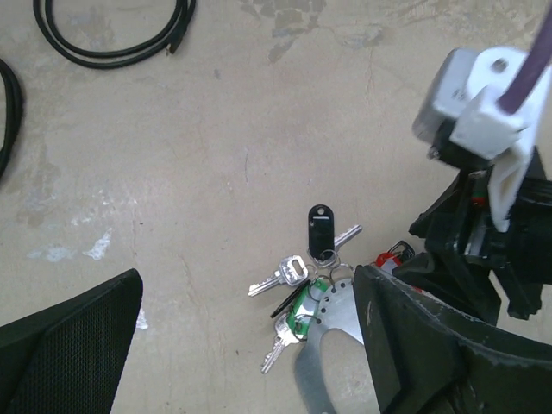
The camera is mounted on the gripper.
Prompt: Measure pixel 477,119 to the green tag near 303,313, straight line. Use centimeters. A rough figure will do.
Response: 21cm

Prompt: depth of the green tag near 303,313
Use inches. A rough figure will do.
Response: 12in

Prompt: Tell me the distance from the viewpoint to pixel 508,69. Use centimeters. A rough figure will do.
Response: 16cm

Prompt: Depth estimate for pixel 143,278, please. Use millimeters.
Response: 312mm

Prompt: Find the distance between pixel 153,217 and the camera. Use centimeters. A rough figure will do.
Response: 32cm

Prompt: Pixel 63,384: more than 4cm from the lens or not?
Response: yes

